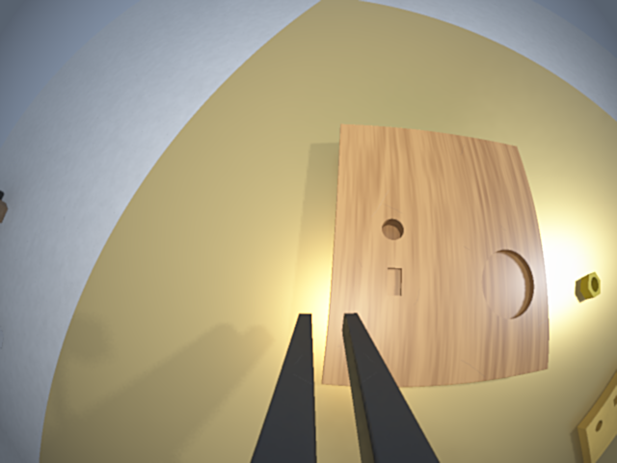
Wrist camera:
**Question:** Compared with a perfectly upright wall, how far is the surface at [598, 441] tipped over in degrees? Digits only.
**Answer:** 90

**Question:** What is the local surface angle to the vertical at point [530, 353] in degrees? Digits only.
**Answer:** 90

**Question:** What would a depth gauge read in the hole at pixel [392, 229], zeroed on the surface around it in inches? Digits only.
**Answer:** 0.4

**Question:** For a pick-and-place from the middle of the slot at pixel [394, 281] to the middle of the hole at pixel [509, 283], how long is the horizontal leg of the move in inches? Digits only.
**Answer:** 2.9

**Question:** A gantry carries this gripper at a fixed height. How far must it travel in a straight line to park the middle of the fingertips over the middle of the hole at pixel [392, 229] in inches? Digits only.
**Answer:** 2.4

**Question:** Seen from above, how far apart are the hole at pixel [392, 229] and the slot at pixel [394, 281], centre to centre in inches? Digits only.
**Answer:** 1.1

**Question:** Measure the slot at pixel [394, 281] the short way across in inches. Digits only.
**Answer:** 0.3

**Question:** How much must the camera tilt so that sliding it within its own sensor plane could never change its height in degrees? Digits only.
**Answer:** 21

